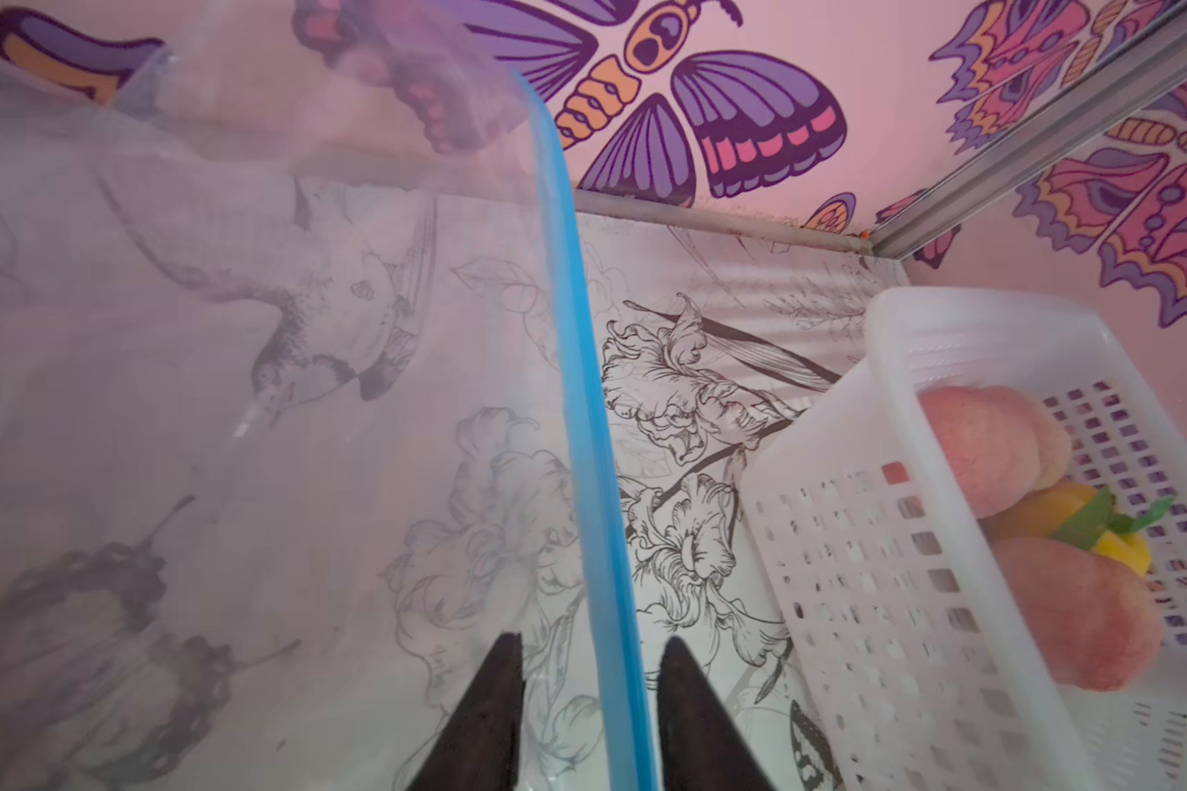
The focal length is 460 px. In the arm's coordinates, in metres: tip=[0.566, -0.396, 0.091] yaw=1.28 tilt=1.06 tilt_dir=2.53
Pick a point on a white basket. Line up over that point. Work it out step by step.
White basket: at (958, 735)
Going straight down, the gripper lands at: (594, 660)
Gap right in the picture: about 0.124 m
Gap up in the picture: about -0.018 m
Picture right, in the arm's axes = (cos(yaw), sin(yaw)) = (cos(1.28), sin(1.28)) = (0.287, 0.958)
Picture up, in the arm's axes = (-sin(yaw), cos(yaw)) = (-0.958, 0.287)
Move = gap right * picture right + gap up * picture up = 0.124 * (0.287, 0.958) + (-0.018) * (-0.958, 0.287) = (0.053, 0.114) m
Goal = tip + move = (0.566, -0.396) + (0.053, 0.114) = (0.619, -0.282) m
Distance to move = sqrt(0.053^2 + 0.114^2) = 0.126 m
Lined up before the move (within 0.02 m)? 0.126 >= 0.02, so no
